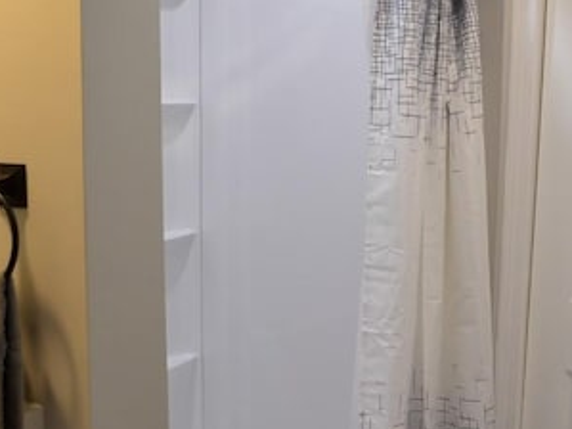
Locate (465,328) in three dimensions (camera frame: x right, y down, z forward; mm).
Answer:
(451, 285, 2302)

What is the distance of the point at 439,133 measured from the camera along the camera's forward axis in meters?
2.26

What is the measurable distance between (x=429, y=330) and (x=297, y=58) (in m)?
1.00

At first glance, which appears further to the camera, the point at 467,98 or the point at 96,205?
the point at 467,98

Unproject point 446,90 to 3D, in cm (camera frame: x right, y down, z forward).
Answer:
(39, -30, 227)

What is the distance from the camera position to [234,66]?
2958 mm

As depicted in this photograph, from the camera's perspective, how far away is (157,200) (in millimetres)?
1500

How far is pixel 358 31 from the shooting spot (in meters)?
2.72

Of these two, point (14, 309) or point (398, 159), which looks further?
point (398, 159)

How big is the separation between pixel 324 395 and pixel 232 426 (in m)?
0.38

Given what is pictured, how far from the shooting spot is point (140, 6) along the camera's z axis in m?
1.45

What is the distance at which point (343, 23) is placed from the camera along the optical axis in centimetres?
275

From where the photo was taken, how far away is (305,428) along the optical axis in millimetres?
2909

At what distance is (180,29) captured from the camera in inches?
117

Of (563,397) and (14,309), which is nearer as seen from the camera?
(14,309)

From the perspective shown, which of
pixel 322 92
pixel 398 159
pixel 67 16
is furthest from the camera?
pixel 322 92

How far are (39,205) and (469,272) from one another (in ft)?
3.92

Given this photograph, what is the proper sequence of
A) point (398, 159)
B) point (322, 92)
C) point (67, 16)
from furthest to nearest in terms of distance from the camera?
1. point (322, 92)
2. point (398, 159)
3. point (67, 16)

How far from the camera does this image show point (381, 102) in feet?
7.13

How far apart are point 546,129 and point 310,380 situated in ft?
3.49

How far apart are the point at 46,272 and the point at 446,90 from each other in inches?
46.6

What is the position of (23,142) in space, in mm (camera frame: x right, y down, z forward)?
(-400, -108, 1456)

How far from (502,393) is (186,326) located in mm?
1106
